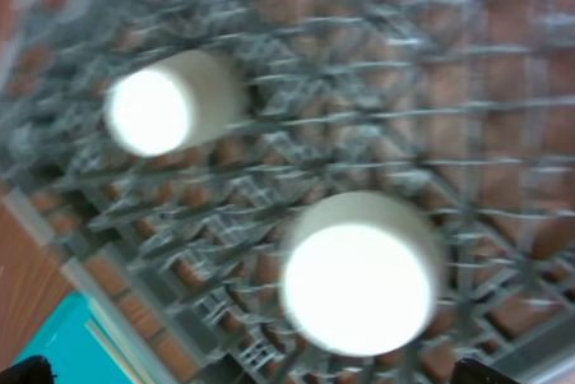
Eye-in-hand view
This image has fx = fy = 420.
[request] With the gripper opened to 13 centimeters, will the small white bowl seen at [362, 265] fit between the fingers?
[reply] yep
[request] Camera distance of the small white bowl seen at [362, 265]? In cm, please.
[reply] 25.6 centimeters
